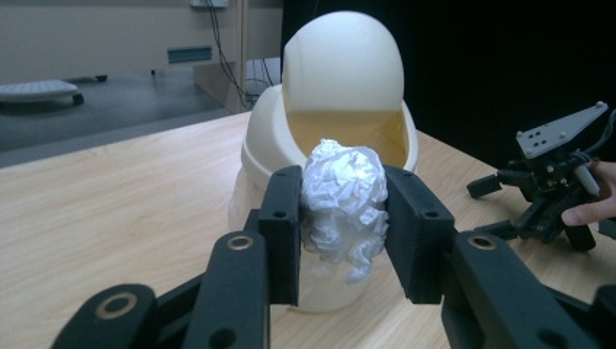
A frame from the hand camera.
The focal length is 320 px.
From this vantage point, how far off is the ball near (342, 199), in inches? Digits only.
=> 3.6
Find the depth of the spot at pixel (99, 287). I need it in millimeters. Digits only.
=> 270
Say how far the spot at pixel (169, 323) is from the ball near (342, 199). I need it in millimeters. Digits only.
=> 52
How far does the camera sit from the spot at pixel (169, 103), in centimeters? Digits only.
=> 187.2
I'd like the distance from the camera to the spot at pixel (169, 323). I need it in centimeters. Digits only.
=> 6.3
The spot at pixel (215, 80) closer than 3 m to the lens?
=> yes
